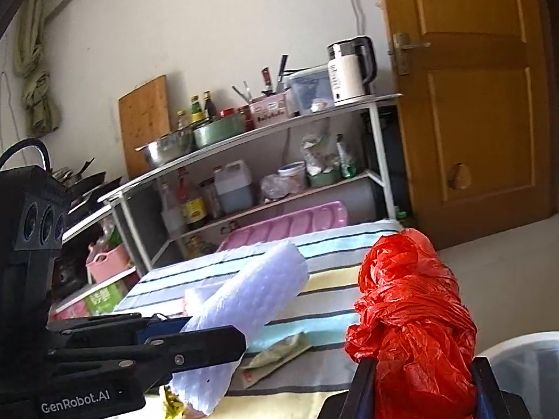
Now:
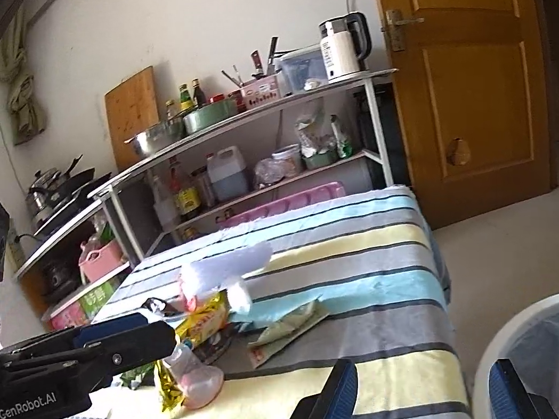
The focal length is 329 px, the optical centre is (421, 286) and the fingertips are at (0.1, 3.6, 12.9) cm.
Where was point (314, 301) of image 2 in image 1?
[300, 333]
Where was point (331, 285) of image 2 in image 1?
[316, 318]
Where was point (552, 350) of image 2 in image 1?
[516, 386]
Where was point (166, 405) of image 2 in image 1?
[169, 413]
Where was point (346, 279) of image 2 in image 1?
[330, 314]
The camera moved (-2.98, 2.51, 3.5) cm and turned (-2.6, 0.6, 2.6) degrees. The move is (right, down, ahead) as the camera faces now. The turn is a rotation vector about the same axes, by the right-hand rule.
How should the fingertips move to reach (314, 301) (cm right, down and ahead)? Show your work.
Match in image 1: (300, 333)
Lens distortion: too large to triangulate
Depth ≈ 26.2 cm
Right of the camera ≈ -8.8 cm
Down from the camera ≈ 1.2 cm
From the fingertips = (right, down, depth) − fingertips = (-8.8, 1.2, 26.2) − (0.1, 3.6, 12.9) = (-8.9, -2.4, 13.3) cm
If I closed now, would that point be between the fingertips? no
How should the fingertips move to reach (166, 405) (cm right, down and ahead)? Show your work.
Match in image 1: (169, 413)
Lens distortion: too large to triangulate
Depth ≈ 19.3 cm
Right of the camera ≈ -20.6 cm
Down from the camera ≈ 9.6 cm
From the fingertips = (right, down, depth) − fingertips = (-20.6, 9.6, 19.3) − (0.1, 3.6, 12.9) = (-20.7, 6.0, 6.4) cm
If I closed now, would that point be between the fingertips? no
